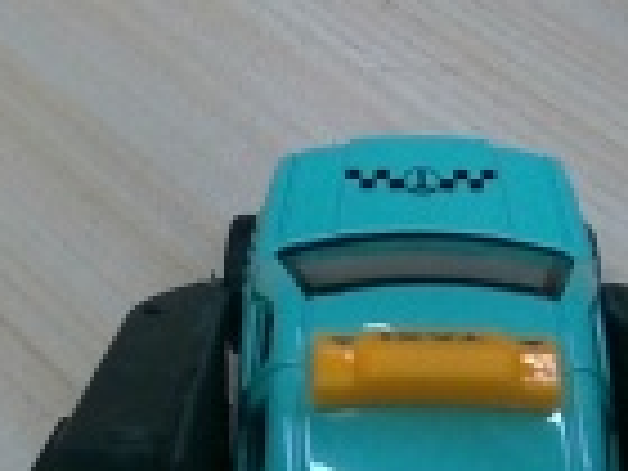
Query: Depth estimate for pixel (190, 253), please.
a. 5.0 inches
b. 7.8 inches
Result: a
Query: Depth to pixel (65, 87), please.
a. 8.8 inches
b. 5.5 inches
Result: b
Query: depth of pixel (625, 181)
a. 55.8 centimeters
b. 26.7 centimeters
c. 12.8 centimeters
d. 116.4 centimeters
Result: c
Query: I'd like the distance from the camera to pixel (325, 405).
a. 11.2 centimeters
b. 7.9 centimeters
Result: b
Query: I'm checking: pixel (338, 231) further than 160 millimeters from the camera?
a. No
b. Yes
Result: a
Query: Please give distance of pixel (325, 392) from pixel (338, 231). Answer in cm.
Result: 1.7 centimeters
